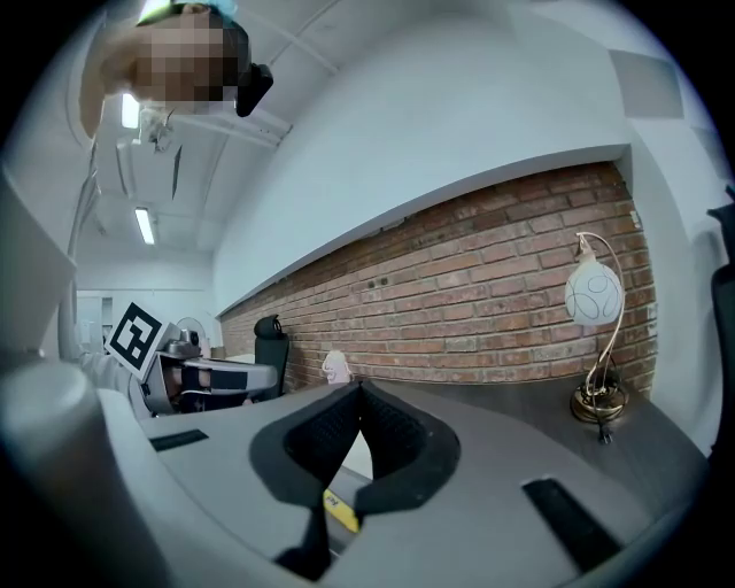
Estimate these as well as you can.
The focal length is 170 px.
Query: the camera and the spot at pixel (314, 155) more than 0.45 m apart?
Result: yes
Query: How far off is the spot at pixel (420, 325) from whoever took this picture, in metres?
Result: Estimated at 0.660 m.
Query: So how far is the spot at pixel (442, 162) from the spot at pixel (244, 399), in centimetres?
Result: The distance is about 75.5 cm.
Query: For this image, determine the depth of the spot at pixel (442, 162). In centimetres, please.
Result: Somewhere near 45.9 cm.
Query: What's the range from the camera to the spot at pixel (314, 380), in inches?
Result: It's about 42.9 in away.
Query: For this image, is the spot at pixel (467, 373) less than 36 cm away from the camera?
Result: no
